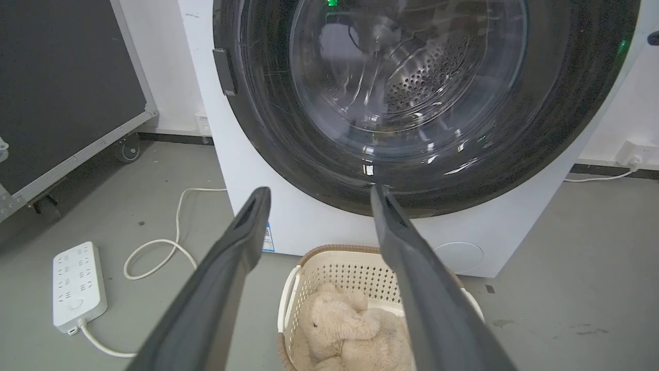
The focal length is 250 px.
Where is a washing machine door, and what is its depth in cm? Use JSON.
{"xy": [267, 129], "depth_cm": 38.8}
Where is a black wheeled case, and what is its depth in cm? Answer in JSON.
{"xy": [62, 77], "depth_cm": 71.1}
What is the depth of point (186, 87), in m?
1.021
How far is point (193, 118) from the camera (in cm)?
110.1
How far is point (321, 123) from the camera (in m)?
0.426
